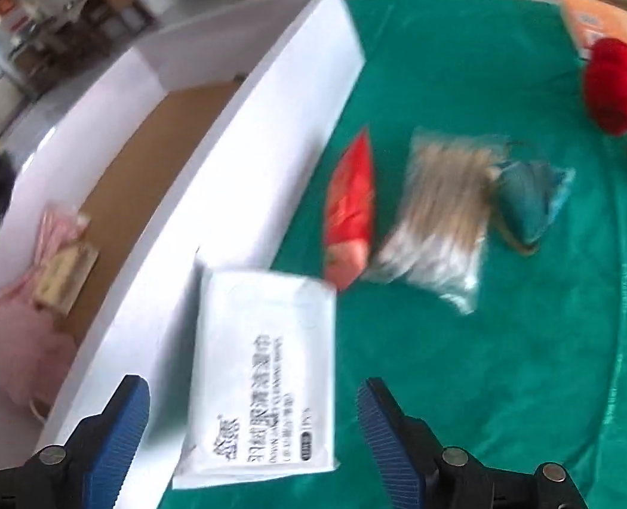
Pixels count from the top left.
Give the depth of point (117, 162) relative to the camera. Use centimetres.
approximately 40.0 centimetres

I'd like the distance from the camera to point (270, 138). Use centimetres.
approximately 21.5 centimetres

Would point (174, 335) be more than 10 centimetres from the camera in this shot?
yep

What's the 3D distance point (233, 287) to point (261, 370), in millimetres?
approximately 43 millimetres

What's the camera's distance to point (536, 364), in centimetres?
approximately 15.6 centimetres

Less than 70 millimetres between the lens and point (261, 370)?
nope

